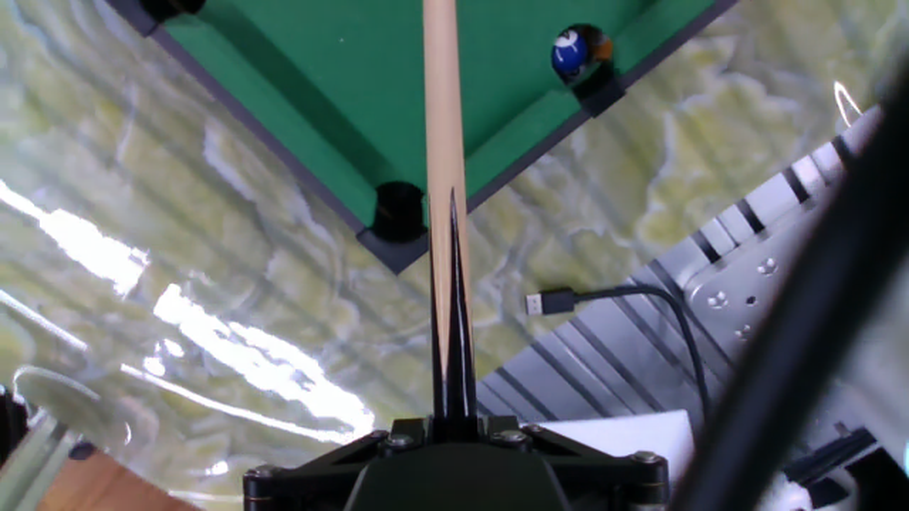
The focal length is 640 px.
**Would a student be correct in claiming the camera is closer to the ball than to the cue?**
no

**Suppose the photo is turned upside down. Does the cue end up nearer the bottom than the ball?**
no

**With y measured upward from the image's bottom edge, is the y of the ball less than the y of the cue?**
no

